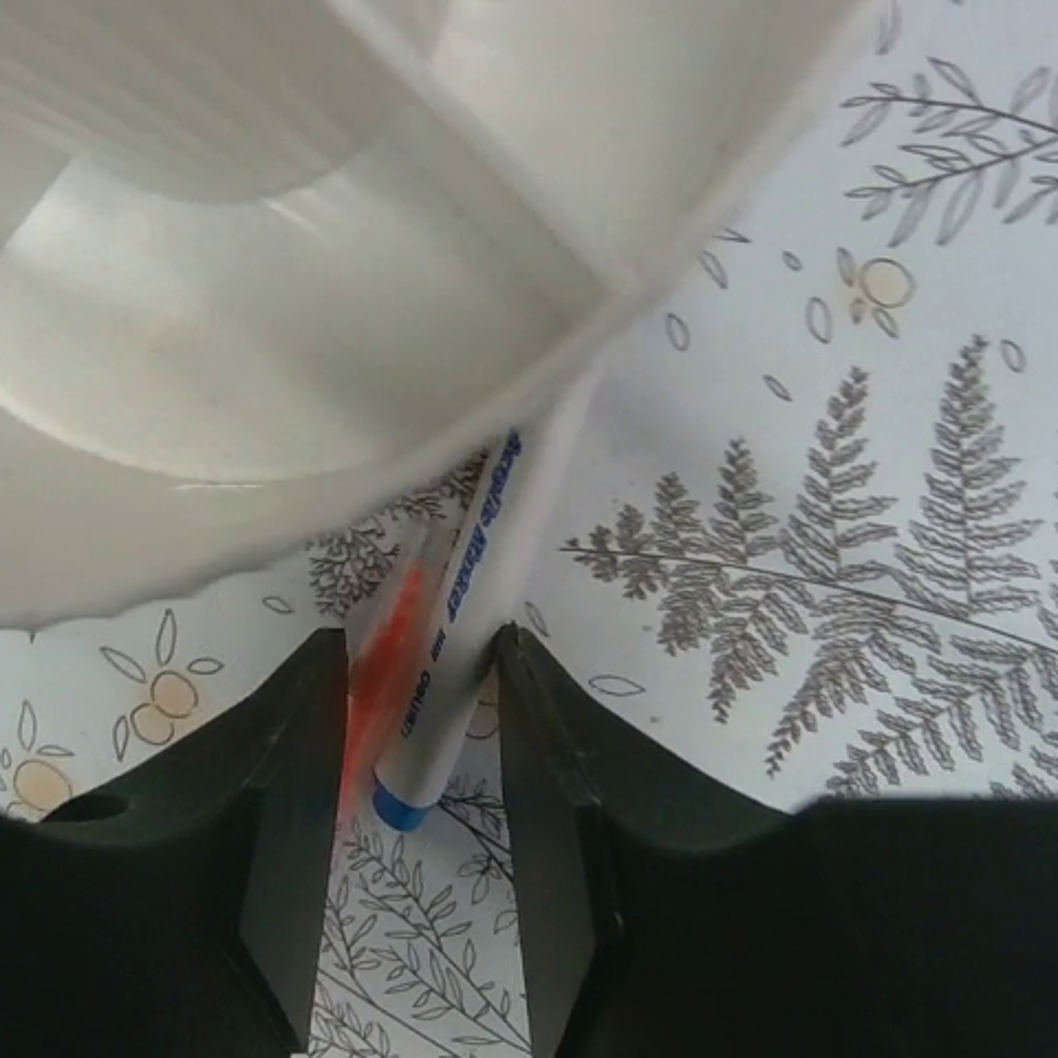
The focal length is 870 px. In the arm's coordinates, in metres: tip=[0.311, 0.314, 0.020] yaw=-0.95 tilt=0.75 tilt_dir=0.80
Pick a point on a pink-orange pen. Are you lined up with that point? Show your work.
Pink-orange pen: at (380, 662)
Spot straight below the gripper: (422, 650)
Offset right in the image ≈ -0.009 m
Offset up in the image ≈ -0.004 m
Image right, in the arm's axes = (cos(yaw), sin(yaw)) = (cos(-0.95), sin(-0.95)) = (0.582, -0.813)
Image up, in the arm's axes = (-sin(yaw), cos(yaw)) = (0.813, 0.582)
Move = offset right × image right + offset up × image up = -0.009 × (0.582, -0.813) + (-0.004) × (0.813, 0.582) = (-0.008, 0.005) m
Target = tip + move = (0.311, 0.314) + (-0.008, 0.005) = (0.303, 0.319) m
Distance to move = √((-0.008)² + 0.005²) = 0.009 m
Lined up (within 0.02 m)? 0.009 < 0.02, so yes
